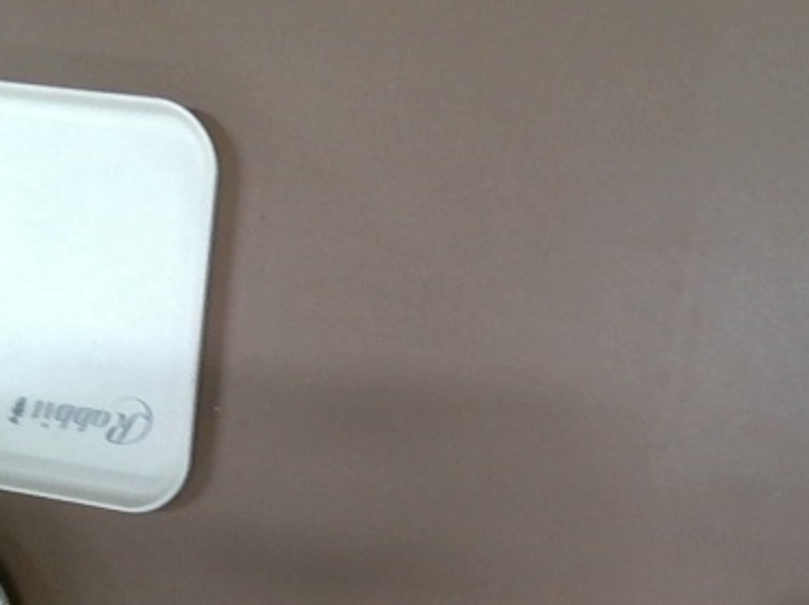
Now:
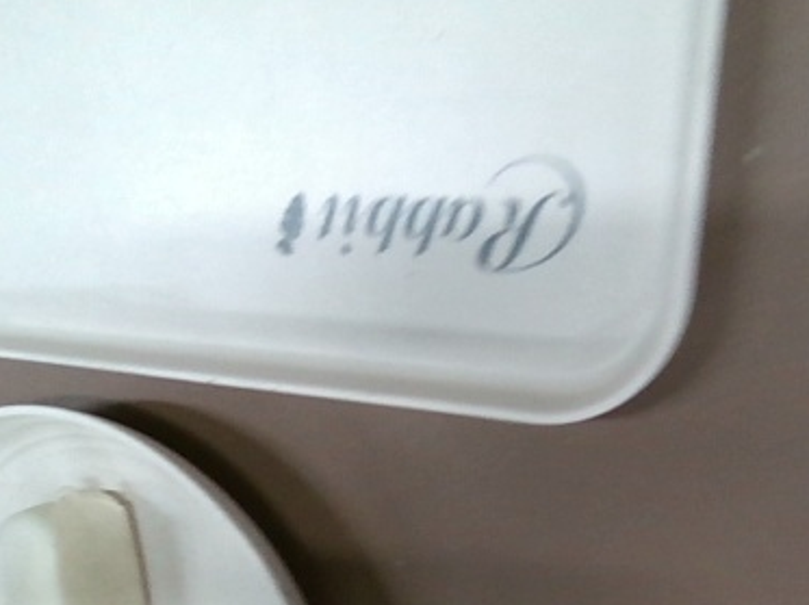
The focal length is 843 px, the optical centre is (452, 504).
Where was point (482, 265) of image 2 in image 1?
[108, 440]
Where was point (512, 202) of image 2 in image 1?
[122, 414]
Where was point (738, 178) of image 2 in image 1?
[212, 416]
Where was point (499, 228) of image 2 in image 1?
[116, 425]
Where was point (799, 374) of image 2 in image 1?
[237, 497]
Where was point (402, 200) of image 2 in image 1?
[73, 407]
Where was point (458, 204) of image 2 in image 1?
[98, 412]
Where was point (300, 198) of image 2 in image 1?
[23, 399]
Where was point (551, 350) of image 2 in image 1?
[137, 479]
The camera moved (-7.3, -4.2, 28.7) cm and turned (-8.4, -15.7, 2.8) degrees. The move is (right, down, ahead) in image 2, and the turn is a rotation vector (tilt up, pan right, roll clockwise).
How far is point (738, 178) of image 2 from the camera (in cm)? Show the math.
Match in image 1: (212, 416)
Lens distortion: small
Without the rotation = (212, 416) rotated by (8.4, 15.7, -2.8) degrees = (440, 300)
Shift in x = 440 - 738 = -298 px
Pixels from centre = 440 - 452 = -12 px
Depth = (focal length × move right - pixels from centre × move ahead) / shift = (843 × (-7.3) - (-12) × 28.7) / (-298) = (-6153.9 - (-344.4)) / (-298) = -5809.5 / (-298) = 19.5 cm
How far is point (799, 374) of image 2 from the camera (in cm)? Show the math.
Match in image 1: (237, 497)
Lens distortion: small
Without the rotation = (237, 497) rotated by (8.4, 15.7, -2.8) degrees = (469, 379)
Shift in x = 469 - 799 = -330 px
Pixels from centre = 469 - 452 = 17 px
Depth = (focal length × move right - pixels from centre × move ahead) / shift = (843 × (-7.3) - 17 × 28.7) / (-330) = (-6153.9 - 487.9) / (-330) = -6641.8 / (-330) = 20.1 cm
